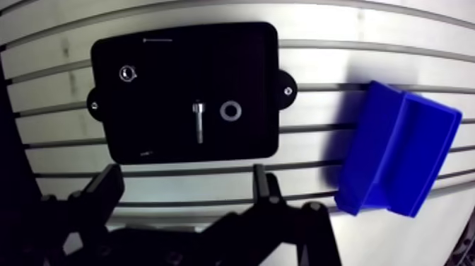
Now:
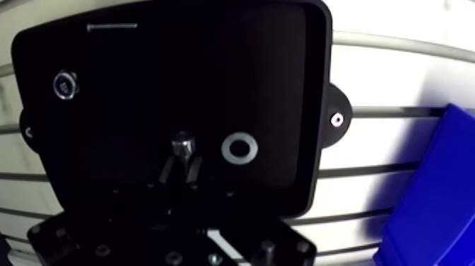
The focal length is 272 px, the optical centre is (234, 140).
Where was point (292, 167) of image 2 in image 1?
[264, 123]
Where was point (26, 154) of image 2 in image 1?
[86, 124]
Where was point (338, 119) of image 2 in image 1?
[288, 91]
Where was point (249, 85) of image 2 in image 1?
[235, 73]
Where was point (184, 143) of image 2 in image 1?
[199, 105]
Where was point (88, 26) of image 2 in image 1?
[144, 39]
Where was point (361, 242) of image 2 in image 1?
[324, 188]
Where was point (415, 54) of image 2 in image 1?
[338, 50]
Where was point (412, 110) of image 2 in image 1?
[344, 86]
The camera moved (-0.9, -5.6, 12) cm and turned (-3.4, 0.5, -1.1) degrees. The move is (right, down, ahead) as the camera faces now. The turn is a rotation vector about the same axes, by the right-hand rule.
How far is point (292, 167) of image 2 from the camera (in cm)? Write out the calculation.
Same point in image 1: (264, 123)
Lens distortion: small
With the camera's turn undone = (264, 123) rotated by (3.4, -0.5, 1.1) degrees = (262, 107)
Parallax in y = 107 - 167 = -60 px
Pixels from centre = 107 - 140 = -33 px
Depth = (focal length * move down - pixels from centre * move ahead) / parallax = (272 * (-5.6) - (-33) * 12) / (-60) = (-1523.2 - (-396)) / (-60) = -1127.2 / (-60) = 18.8 cm
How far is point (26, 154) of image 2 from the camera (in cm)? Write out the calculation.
Same point in image 1: (86, 124)
Lens distortion: too large to triangulate
Estimated depth: about 18.4 cm
